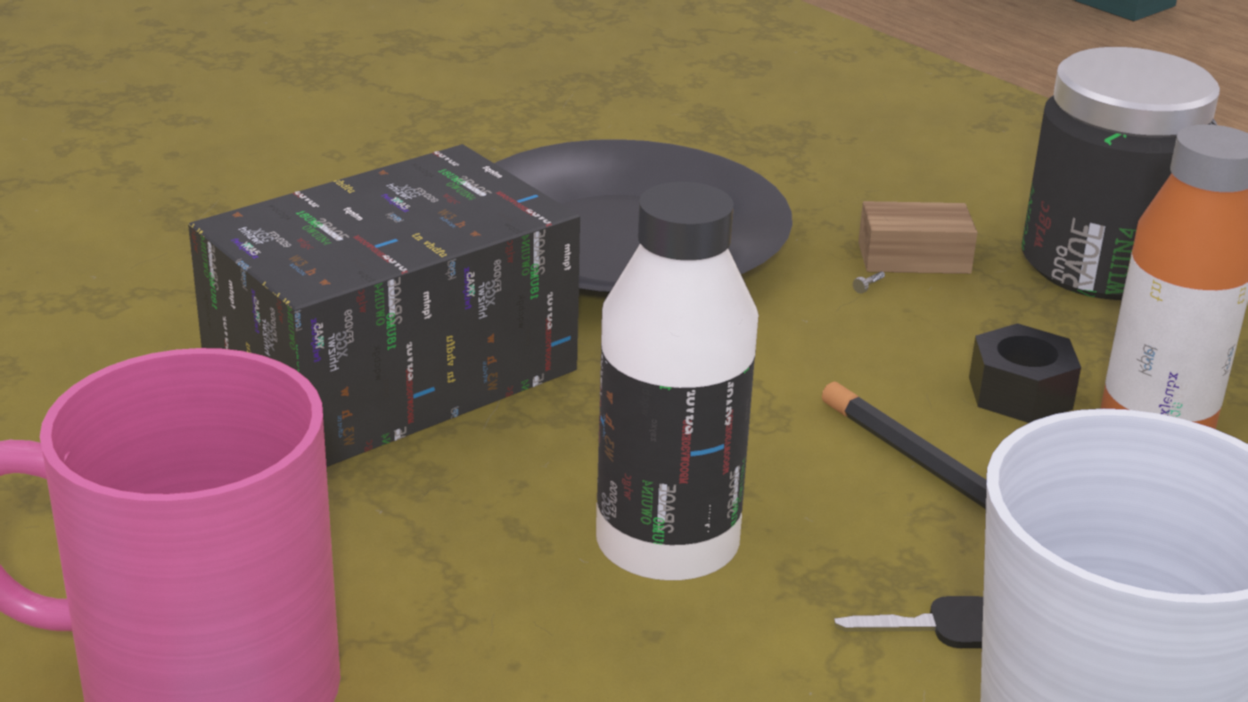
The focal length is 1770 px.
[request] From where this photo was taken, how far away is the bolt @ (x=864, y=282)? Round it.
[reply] 0.78 m
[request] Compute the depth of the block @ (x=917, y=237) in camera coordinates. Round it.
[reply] 0.80 m
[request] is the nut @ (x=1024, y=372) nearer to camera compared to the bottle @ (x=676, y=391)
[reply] No
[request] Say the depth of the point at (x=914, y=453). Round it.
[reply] 0.67 m
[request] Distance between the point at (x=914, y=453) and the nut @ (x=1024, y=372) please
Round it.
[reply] 0.06 m
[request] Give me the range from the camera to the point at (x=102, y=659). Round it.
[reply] 0.51 m
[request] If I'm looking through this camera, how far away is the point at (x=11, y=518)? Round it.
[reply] 0.63 m
